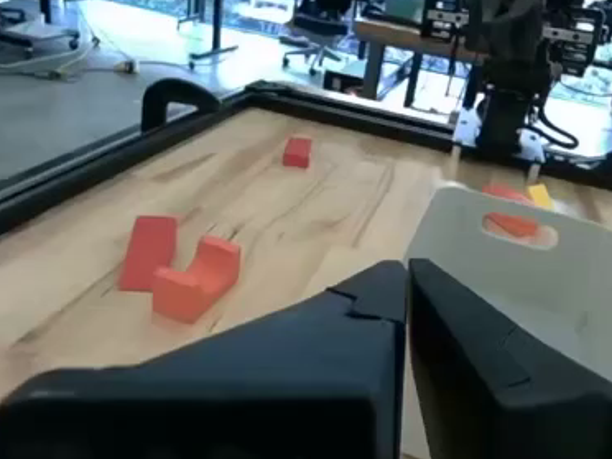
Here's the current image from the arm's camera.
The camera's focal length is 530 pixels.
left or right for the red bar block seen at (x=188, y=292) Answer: It's left for the red bar block seen at (x=188, y=292).
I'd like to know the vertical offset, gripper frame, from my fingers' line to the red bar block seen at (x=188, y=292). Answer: 12.0 centimetres down in the tool frame.
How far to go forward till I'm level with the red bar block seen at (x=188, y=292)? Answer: About 19.8 centimetres.
